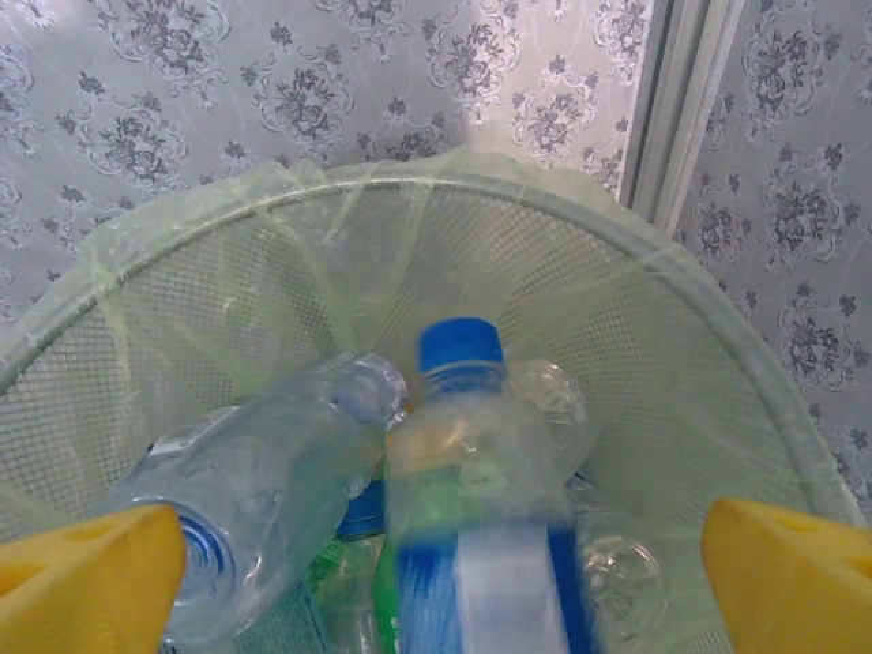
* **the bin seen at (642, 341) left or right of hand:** Right
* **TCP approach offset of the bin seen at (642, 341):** 4 inches
